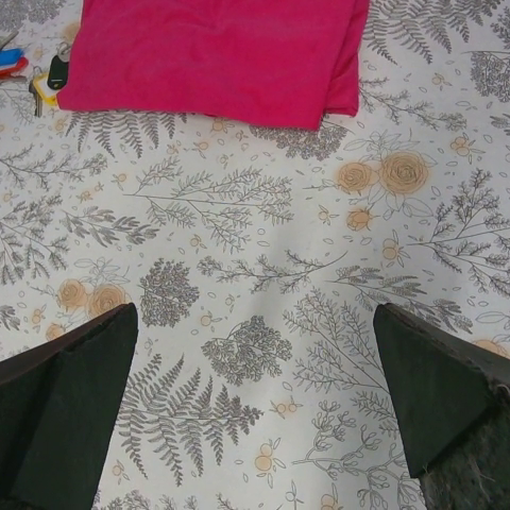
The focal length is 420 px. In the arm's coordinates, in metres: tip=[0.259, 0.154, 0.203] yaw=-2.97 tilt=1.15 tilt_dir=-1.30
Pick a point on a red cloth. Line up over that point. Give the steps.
Red cloth: pixel (266, 63)
Spot straight below the gripper: (315, 345)
Error right in the image ≈ -0.034 m
Error up in the image ≈ 0.259 m
Image right, in the arm's axes = (cos(yaw), sin(yaw)) = (cos(-2.97), sin(-2.97)) = (-0.985, -0.171)
Image up, in the arm's axes = (-sin(yaw), cos(yaw)) = (0.171, -0.985)
Move = error right × image right + error up × image up = -0.034 × (-0.985, -0.171) + 0.259 × (0.171, -0.985) = (0.078, -0.249) m
Goal = tip + move = (0.259, 0.154) + (0.078, -0.249) = (0.337, -0.095) m
Distance to move = √(0.078² + (-0.249)²) = 0.261 m
Lined up before the move (within 0.02 m)? 0.261 ≥ 0.02, so no
